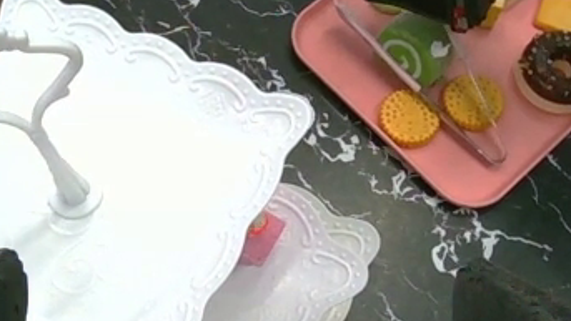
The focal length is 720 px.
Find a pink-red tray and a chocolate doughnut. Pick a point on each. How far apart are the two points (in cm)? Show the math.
Pink-red tray: pixel (470, 183), depth ≈ 55.7 cm
Chocolate doughnut: pixel (563, 70), depth ≈ 56.7 cm
Difference across the image ≈ 11.8 cm
Depth difference = 56.7 - 55.7 = 1.0 cm
Distance = sqrt(difference across the image^2 + depth difference^2) = sqrt(11.8^2 + 1.0^2) = 11.8 cm
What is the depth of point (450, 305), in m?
0.529
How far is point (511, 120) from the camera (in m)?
0.576
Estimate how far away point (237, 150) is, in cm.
28.7
